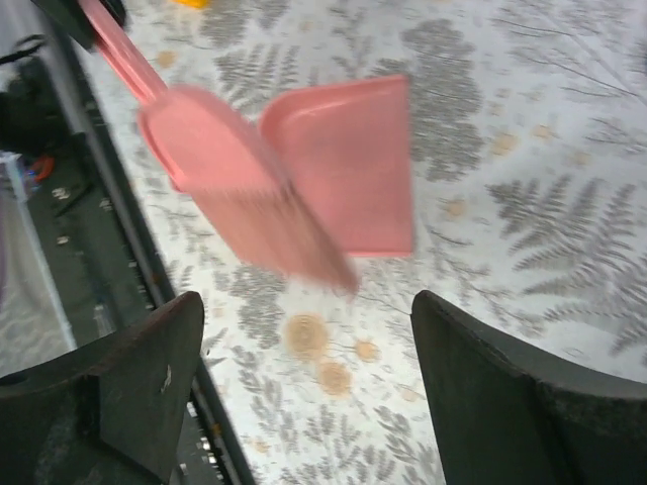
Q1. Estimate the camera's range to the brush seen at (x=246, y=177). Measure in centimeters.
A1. Approximately 17.8 centimeters.

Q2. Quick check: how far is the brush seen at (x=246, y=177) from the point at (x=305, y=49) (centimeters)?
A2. 26.0 centimeters or so.

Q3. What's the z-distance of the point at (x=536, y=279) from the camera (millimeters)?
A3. It's about 315 millimeters away.

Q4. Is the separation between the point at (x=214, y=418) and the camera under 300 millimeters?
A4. nope

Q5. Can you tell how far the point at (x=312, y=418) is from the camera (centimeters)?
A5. 37.4 centimeters from the camera.

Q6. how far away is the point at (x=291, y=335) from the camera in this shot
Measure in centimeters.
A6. About 38.5 centimeters.

